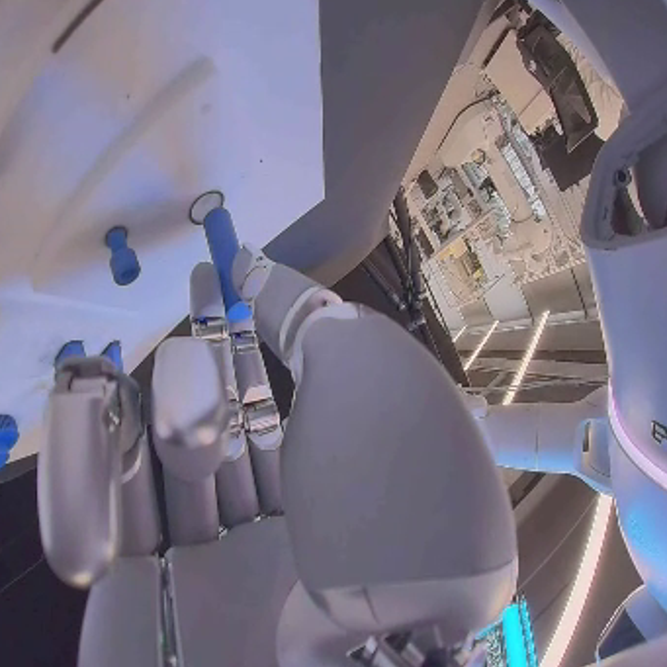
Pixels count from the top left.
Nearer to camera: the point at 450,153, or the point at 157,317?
the point at 157,317
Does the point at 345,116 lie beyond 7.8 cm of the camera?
yep
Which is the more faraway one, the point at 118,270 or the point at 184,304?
the point at 184,304
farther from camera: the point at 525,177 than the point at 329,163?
yep
